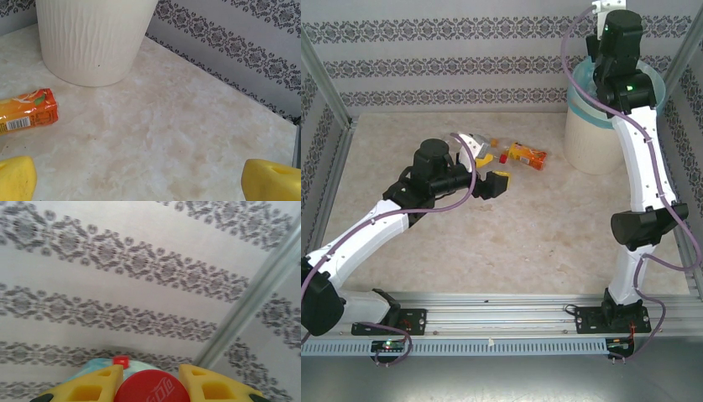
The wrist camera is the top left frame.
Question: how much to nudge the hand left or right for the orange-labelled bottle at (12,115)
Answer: Just about 7.7 inches to the left.

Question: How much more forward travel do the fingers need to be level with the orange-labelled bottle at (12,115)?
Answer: I'd say 9.2 inches.

